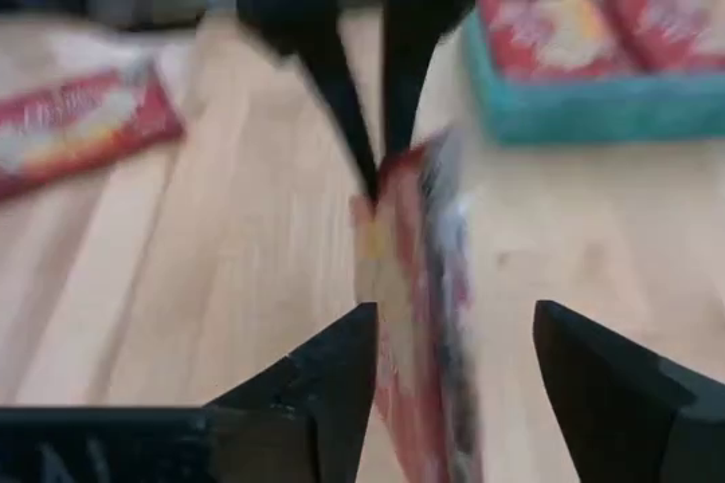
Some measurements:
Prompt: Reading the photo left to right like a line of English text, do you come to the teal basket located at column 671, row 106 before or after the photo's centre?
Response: After.

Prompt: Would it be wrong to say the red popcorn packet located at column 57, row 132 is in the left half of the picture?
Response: No.

